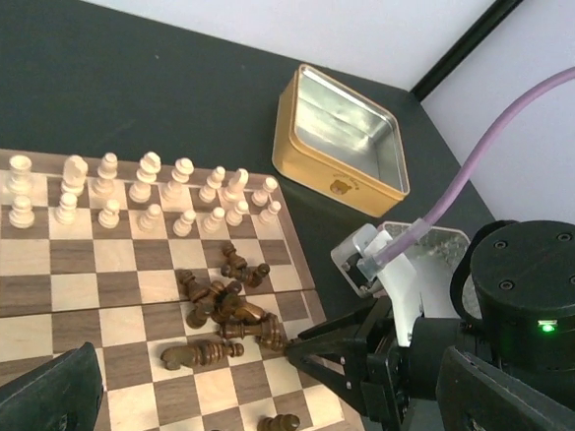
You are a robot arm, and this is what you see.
claw alignment to the dark pawn located at column 272, row 428 - 0.0 cm to the right; 17.3 cm down
lateral correction for the board located at column 64, row 287 - left
the board located at column 64, row 287 offset from the gripper tips along pointing direction - 15.9 cm
forward distance from the jaw tips along the gripper's axis to the dark pawn located at column 272, row 428 - 12.0 cm
